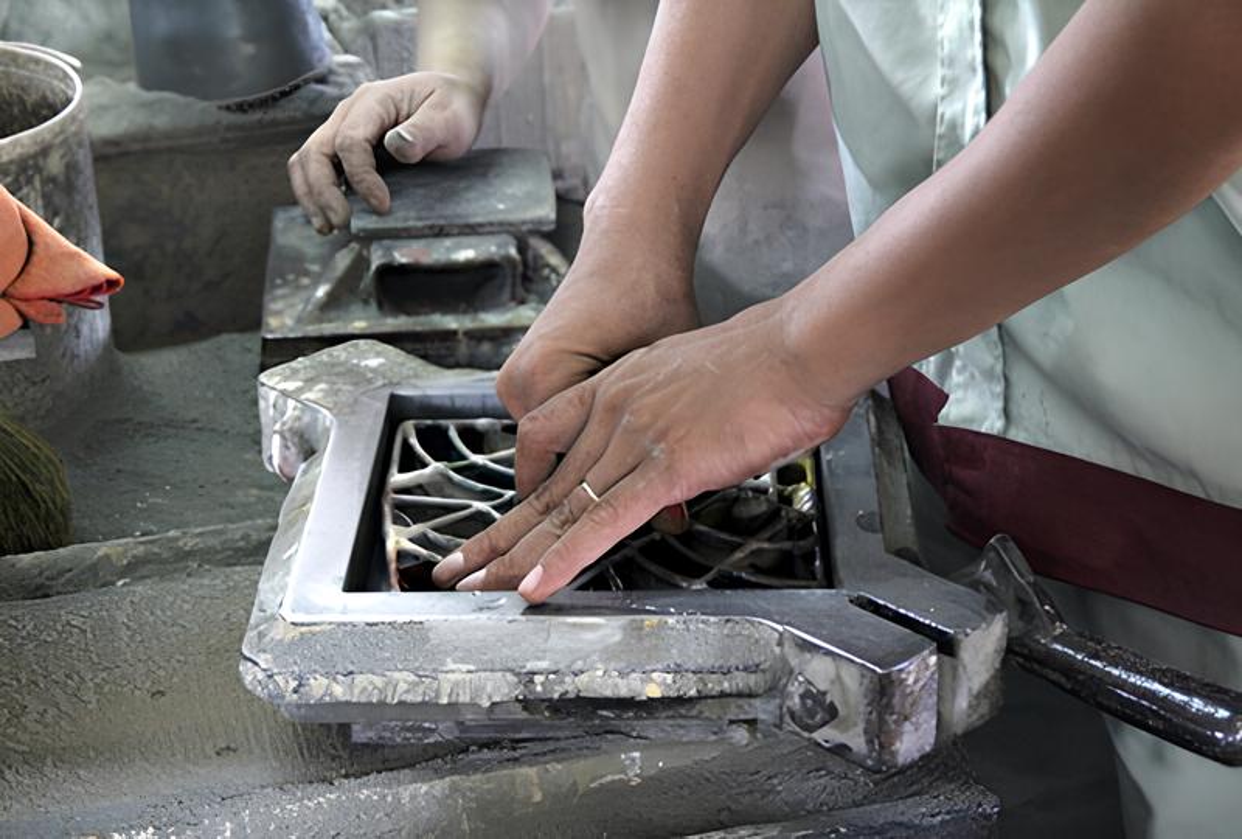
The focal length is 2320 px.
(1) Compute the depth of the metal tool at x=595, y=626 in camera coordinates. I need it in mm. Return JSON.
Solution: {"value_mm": 977}
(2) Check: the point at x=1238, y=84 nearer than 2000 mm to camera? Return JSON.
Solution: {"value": true}
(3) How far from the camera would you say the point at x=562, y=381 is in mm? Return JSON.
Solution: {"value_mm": 1104}
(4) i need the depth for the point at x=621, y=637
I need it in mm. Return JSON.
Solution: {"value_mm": 972}
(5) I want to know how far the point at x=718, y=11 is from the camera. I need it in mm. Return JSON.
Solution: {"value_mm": 1153}
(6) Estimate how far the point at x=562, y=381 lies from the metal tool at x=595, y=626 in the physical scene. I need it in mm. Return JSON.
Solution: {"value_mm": 166}
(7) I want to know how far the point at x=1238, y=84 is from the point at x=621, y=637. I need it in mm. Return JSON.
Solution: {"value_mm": 335}
